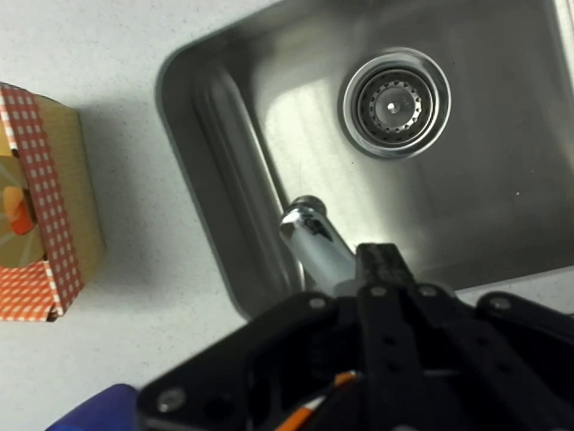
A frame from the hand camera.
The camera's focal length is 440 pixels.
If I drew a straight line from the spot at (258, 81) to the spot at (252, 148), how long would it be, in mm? 76
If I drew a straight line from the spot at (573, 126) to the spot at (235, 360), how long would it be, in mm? 466
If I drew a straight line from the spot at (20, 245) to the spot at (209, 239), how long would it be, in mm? 153
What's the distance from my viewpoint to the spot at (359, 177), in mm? 520
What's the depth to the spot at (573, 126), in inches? 17.1
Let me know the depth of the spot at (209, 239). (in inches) 16.3
